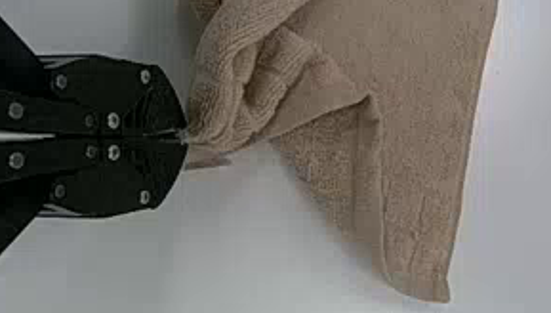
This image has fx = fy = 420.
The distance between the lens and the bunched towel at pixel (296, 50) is 230 millimetres.
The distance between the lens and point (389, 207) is 257 millimetres.
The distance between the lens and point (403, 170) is 263 millimetres.
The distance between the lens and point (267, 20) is 208 millimetres.
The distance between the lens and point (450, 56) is 283 millimetres.
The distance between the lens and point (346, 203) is 249 millimetres.
